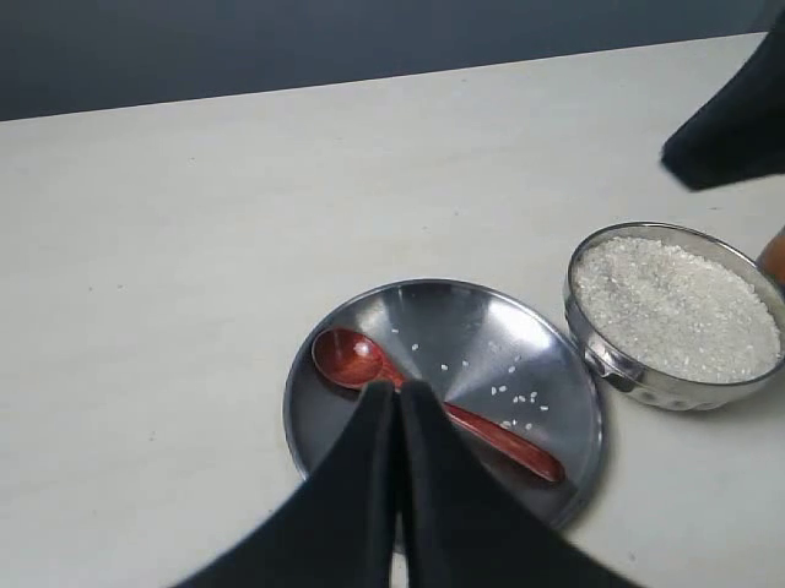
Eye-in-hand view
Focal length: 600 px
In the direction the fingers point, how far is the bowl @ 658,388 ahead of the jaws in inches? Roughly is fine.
Looks like 8 inches.
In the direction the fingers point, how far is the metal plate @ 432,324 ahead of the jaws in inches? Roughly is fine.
Looks like 12 inches.
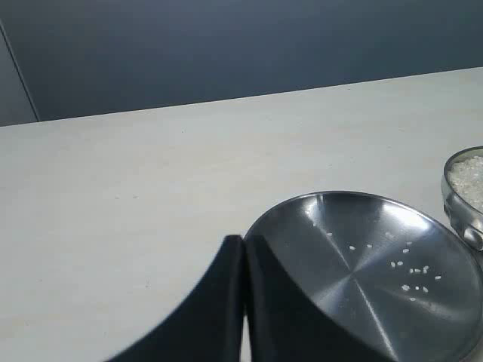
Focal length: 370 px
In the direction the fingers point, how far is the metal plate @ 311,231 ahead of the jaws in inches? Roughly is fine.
Looks like 9 inches.
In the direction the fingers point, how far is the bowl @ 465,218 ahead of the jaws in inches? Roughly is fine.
Looks like 7 inches.
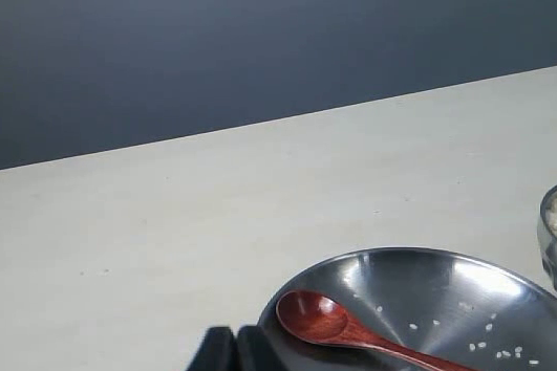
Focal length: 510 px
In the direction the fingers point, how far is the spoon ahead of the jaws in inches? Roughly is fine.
Looks like 8 inches.
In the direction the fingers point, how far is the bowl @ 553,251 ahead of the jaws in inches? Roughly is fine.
Looks like 7 inches.
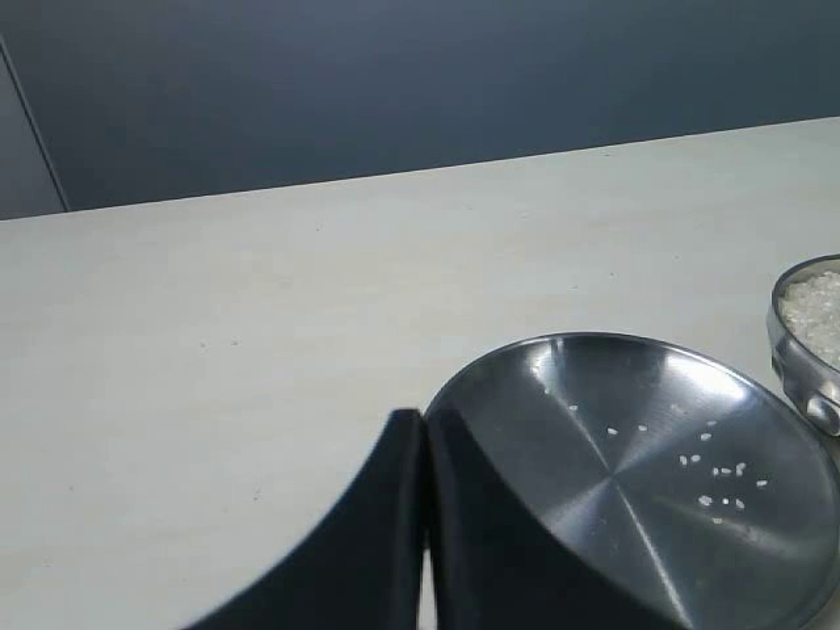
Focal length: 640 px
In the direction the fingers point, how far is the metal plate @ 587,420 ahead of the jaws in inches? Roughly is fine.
Looks like 8 inches.
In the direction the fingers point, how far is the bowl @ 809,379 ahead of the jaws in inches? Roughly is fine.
Looks like 7 inches.
